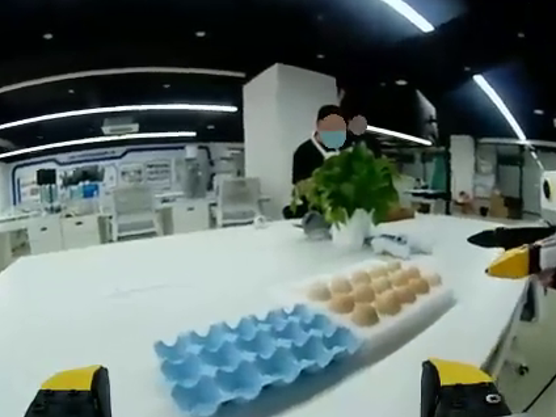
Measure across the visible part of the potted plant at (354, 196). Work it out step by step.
True size ≈ 26.6 cm
Opposite edges: (322, 164), (380, 221)
Size in the image = √((380 - 322)² + (221 - 164)²) = 81 px
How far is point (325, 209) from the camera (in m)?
0.86
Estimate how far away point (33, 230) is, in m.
2.04
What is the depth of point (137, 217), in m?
2.56
